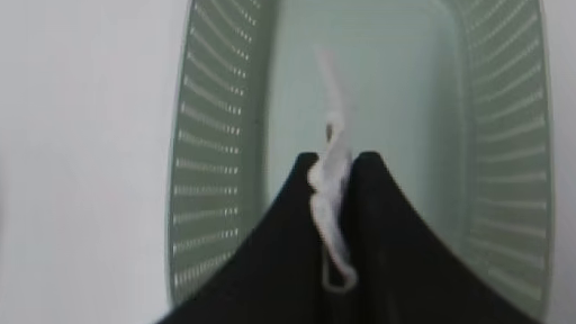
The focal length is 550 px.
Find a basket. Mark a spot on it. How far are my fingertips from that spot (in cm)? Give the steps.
Where the fingertips would meet: pixel (340, 197), depth ≈ 12.1 cm
Basket: pixel (215, 114), depth ≈ 27.9 cm
Ahead = object depth - fingertip depth = 27.9 - 12.1 = 15.8 cm
Right of the fingertips ≈ -6.5 cm
Down from the fingertips ≈ -0.9 cm
Distance = √(ahead² + right² + down²) = √(15.8² + (-6.5)² + (-0.9)²) = 17.1 cm
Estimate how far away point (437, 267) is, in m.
0.077
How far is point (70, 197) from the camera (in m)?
0.295
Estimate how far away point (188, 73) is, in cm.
25.6
